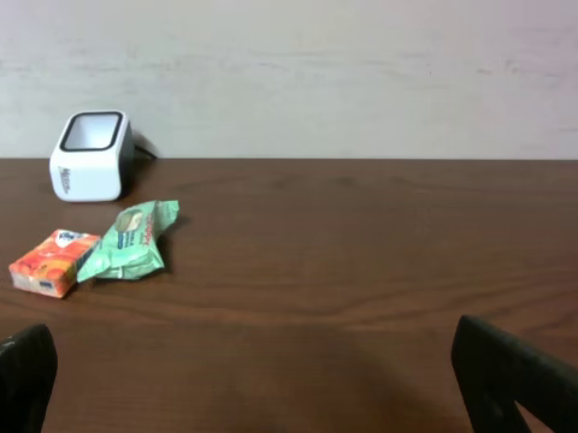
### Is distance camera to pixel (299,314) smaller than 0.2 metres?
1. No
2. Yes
1

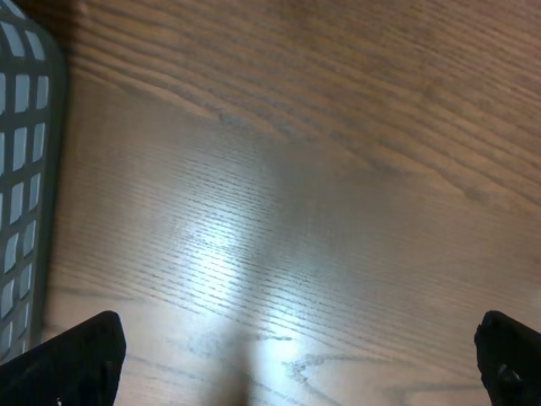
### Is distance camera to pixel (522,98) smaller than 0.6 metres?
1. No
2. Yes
2

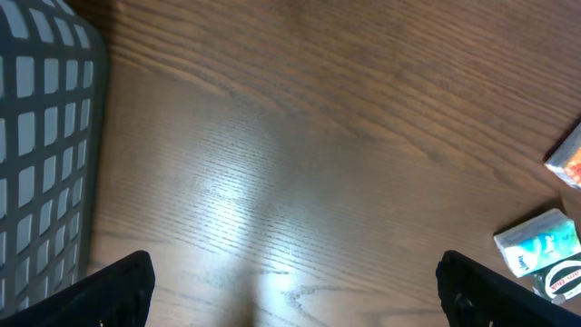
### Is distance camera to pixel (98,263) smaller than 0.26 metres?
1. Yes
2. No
2

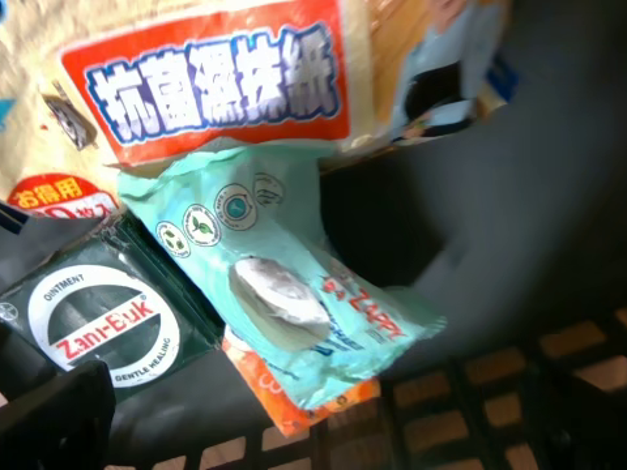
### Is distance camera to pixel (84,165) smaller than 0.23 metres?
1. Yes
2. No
1

